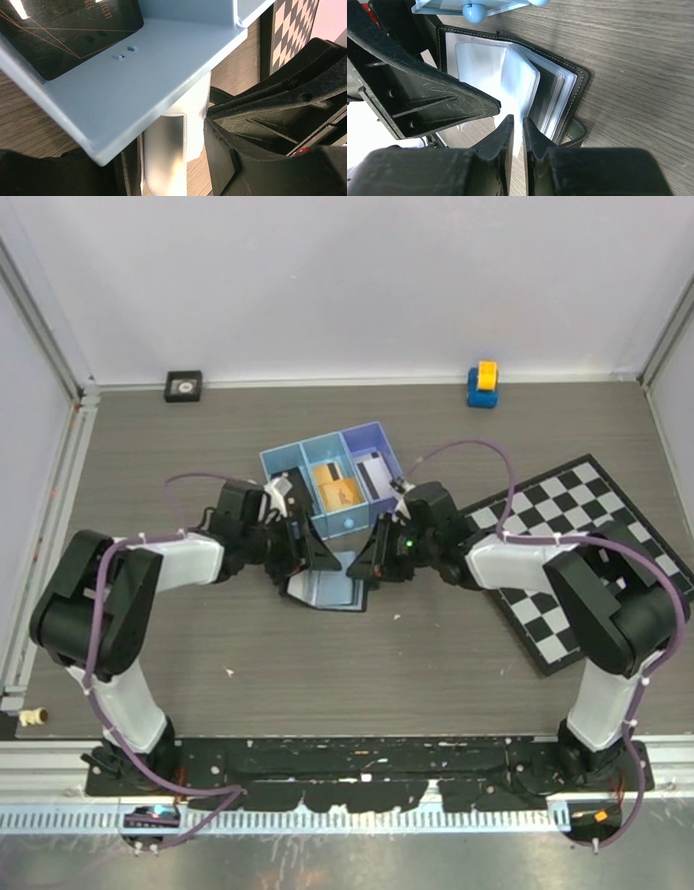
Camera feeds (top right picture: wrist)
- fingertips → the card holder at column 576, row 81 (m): 0.06
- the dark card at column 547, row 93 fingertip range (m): 0.03
